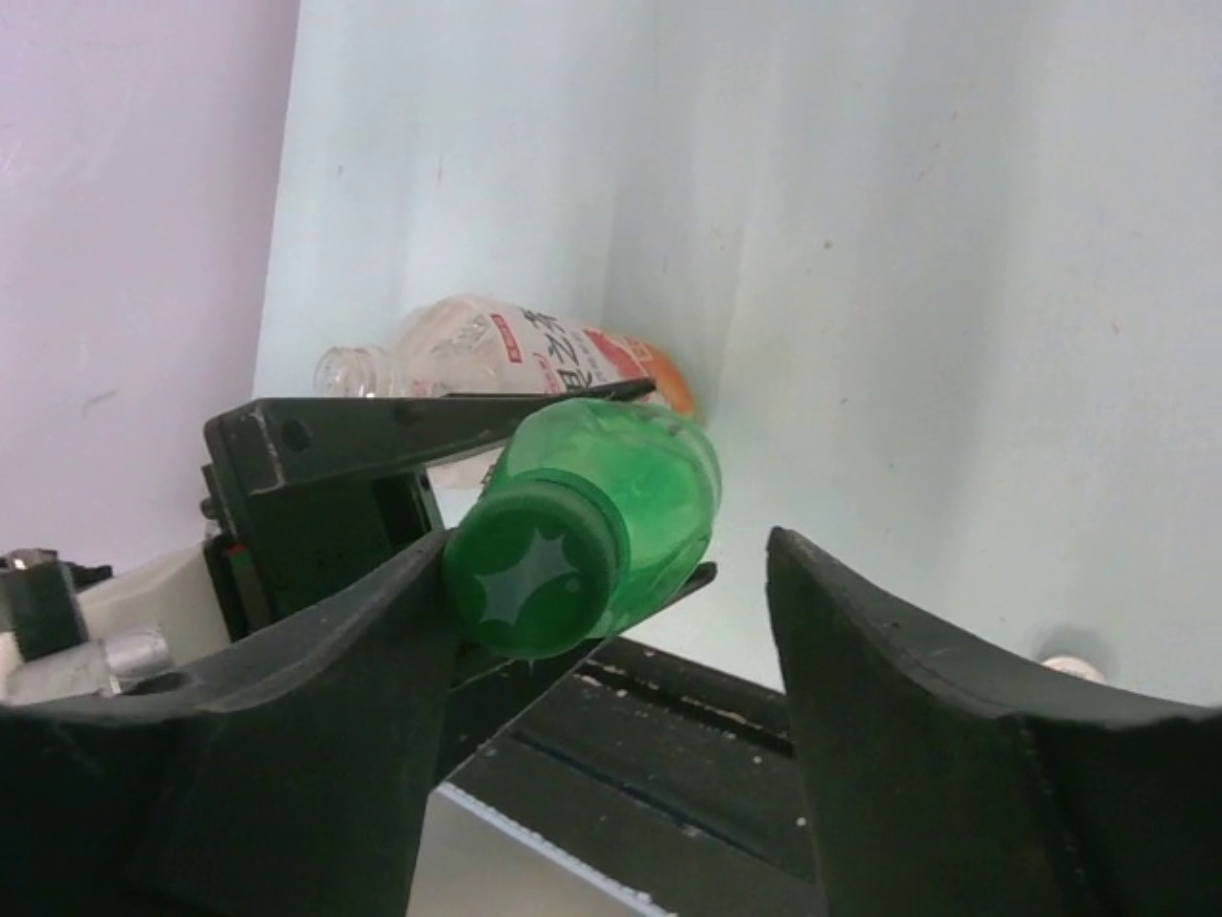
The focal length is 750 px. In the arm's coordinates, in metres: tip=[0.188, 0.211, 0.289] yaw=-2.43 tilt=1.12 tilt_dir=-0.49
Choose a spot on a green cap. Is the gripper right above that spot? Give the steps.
Green cap: pixel (531, 558)
Spot straight below the gripper: (613, 548)
Offset right in the image: about 0.007 m, ignoring height (the point only appears left of the landing spot because of the viewpoint)
Offset up in the image: about -0.002 m
Image right, in the arm's axes = (cos(yaw), sin(yaw)) = (cos(-2.43), sin(-2.43)) = (-0.757, -0.653)
Image up, in the arm's axes = (-sin(yaw), cos(yaw)) = (0.653, -0.757)
Move = offset right * image right + offset up * image up = 0.007 * (-0.757, -0.653) + (-0.002) * (0.653, -0.757) = (-0.007, -0.003) m
Goal = tip + move = (0.188, 0.211) + (-0.007, -0.003) = (0.181, 0.208) m
Length of the move = sqrt((-0.007)^2 + (-0.003)^2) = 0.008 m
Lined up (within 0.02 m)? 0.008 < 0.02, so yes
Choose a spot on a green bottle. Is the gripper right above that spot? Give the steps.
Green bottle: pixel (587, 530)
Spot straight below the gripper: (613, 548)
Offset right in the image: about 0.015 m, ignoring height (the point only appears left of the landing spot because of the viewpoint)
Offset up in the image: about 0.003 m
Image right, in the arm's axes = (cos(yaw), sin(yaw)) = (cos(-2.43), sin(-2.43)) = (-0.757, -0.653)
Image up, in the arm's axes = (-sin(yaw), cos(yaw)) = (0.653, -0.757)
Move = offset right * image right + offset up * image up = 0.015 * (-0.757, -0.653) + 0.003 * (0.653, -0.757) = (-0.009, -0.012) m
Goal = tip + move = (0.188, 0.211) + (-0.009, -0.012) = (0.179, 0.199) m
Length of the move = sqrt((-0.009)^2 + (-0.012)^2) = 0.015 m
Lined up (within 0.02 m)? 0.015 < 0.02, so yes
